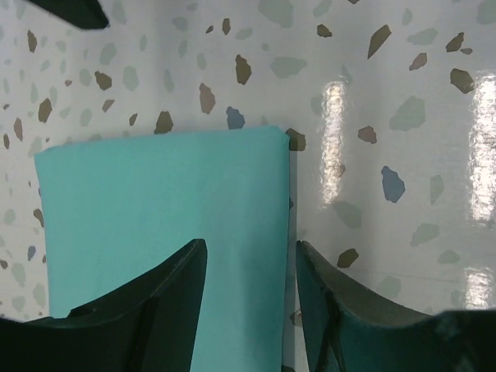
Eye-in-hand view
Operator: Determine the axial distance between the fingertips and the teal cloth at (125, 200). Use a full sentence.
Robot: Along the gripper's pointing direction, the teal cloth lies ahead of the fingertips by 6.1 centimetres.
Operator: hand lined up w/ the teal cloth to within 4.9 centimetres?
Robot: no
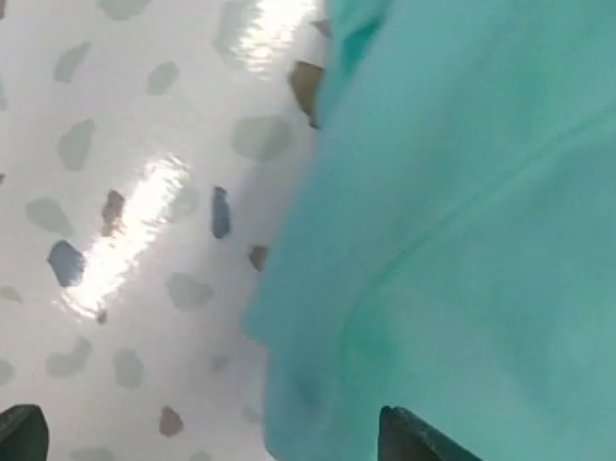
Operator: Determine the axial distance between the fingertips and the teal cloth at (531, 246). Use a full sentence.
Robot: Along the gripper's pointing direction, the teal cloth lies ahead of the fingertips by 7.5 centimetres.
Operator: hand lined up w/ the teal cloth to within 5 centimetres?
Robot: no
